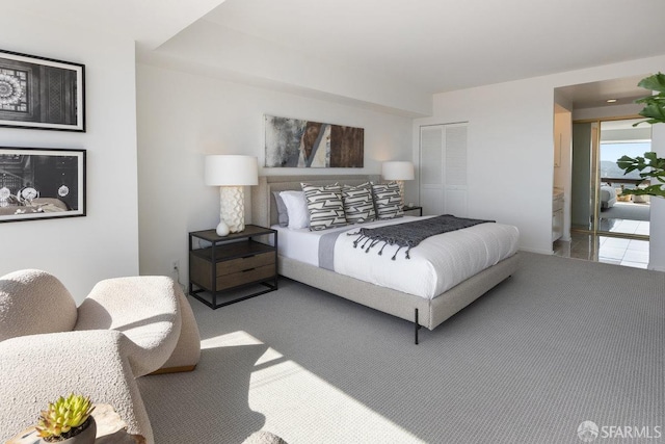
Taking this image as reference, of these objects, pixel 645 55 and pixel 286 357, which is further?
pixel 645 55

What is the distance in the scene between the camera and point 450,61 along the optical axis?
4711mm

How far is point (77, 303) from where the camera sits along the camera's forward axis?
2.85 m

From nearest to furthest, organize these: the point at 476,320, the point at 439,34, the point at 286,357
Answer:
the point at 286,357 < the point at 476,320 < the point at 439,34

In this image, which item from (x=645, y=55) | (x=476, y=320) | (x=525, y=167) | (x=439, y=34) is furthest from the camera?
(x=525, y=167)

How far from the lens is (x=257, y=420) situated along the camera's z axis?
194 cm

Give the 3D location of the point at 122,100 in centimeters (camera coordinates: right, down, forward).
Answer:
(-158, -91, 293)

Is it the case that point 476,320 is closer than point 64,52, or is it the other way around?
point 64,52

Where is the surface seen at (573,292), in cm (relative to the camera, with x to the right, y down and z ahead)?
(243, 71, 393)

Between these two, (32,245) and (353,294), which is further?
(353,294)

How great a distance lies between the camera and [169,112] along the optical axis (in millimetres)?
3729

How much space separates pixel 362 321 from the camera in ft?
10.5

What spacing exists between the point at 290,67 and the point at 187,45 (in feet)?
3.85

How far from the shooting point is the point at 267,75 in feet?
13.1

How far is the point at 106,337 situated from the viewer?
153 cm

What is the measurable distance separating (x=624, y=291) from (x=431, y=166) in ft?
11.5

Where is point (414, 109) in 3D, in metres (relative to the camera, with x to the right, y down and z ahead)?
(1.28, -1.76, 6.12)

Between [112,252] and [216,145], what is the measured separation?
5.30 ft

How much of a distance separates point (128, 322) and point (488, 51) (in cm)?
435

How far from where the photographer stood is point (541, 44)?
4094mm

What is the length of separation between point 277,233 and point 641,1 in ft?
12.3

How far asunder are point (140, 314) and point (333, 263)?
1765mm

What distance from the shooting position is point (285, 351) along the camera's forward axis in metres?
2.67
